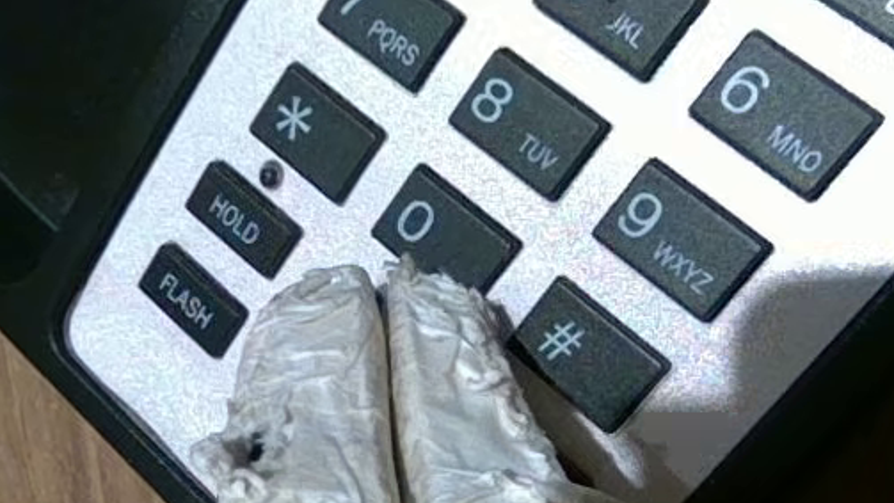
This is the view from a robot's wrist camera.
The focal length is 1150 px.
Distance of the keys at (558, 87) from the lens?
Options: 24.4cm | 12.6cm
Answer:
12.6cm
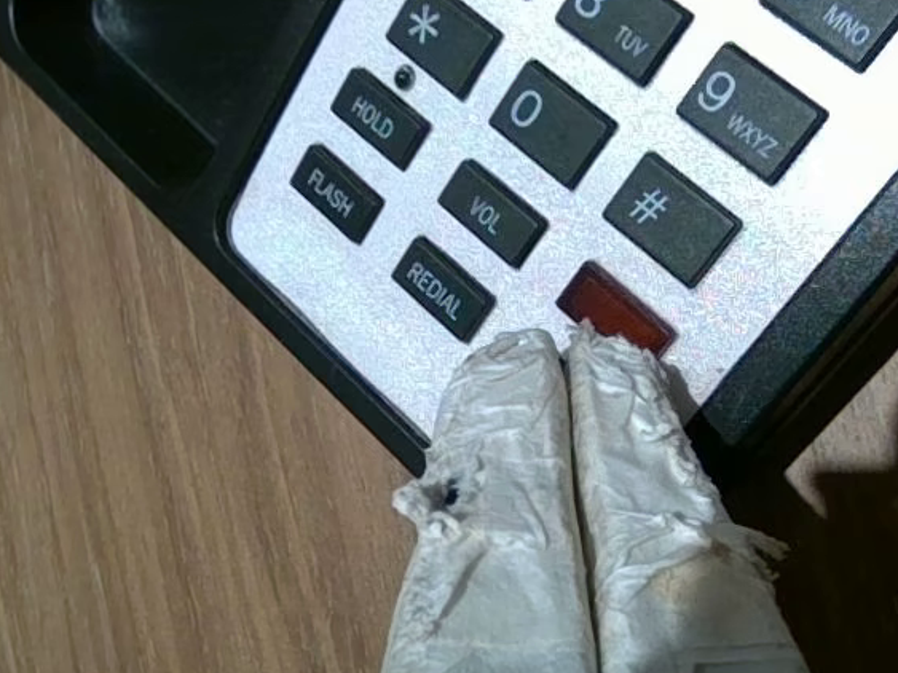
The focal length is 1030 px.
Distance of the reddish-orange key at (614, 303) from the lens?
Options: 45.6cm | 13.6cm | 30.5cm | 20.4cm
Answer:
13.6cm
